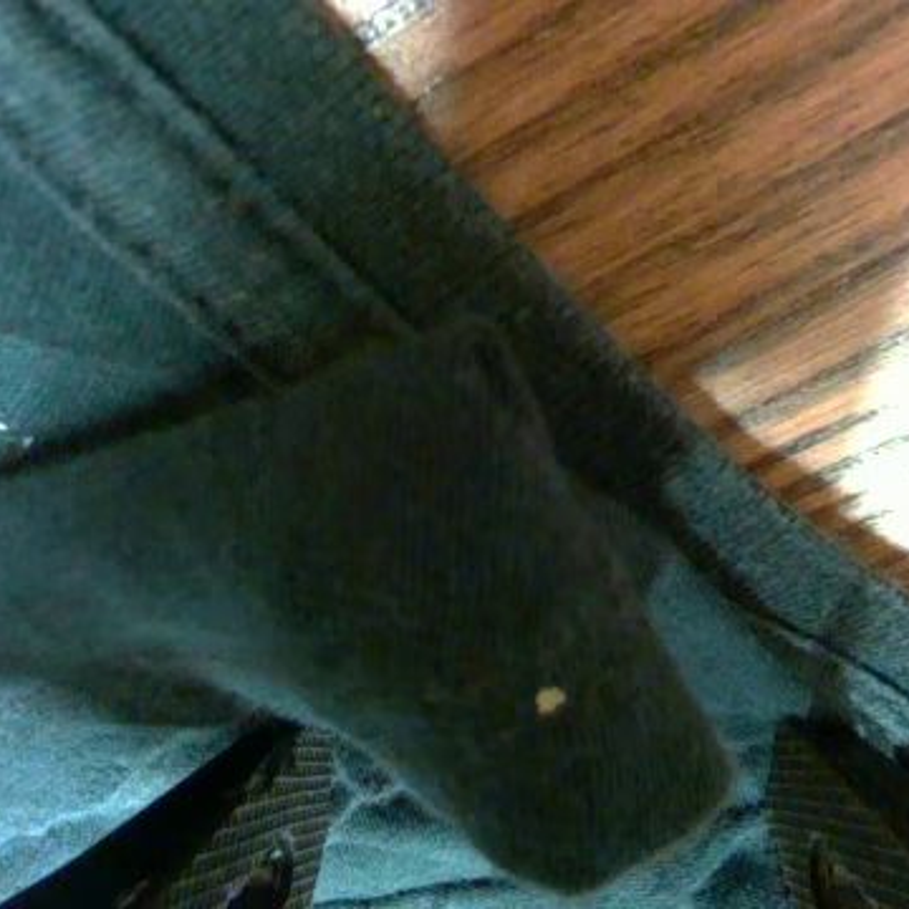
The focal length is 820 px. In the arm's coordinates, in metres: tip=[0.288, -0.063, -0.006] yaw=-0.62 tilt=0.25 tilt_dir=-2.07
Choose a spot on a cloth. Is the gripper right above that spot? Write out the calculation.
Cloth: pixel (119, 203)
Going straight down, the gripper lands at: (546, 752)
Gap right in the picture ≈ -0.029 m
Gap up in the picture ≈ 0.064 m
Picture right, in the arm's axes = (cos(yaw), sin(yaw)) = (cos(-0.62), sin(-0.62)) = (0.814, -0.581)
Picture up, in the arm's axes = (-sin(yaw), cos(yaw)) = (0.581, 0.814)
Move = gap right × picture right + gap up × picture up = -0.029 × (0.814, -0.581) + 0.064 × (0.581, 0.814) = (0.014, 0.069) m
Target = tip + move = (0.288, -0.063) + (0.014, 0.069) = (0.302, 0.006) m
Length of the move = √(0.014² + 0.069²) = 0.070 m
Lined up (within 0.02 m)? 0.070 ≥ 0.02, so no
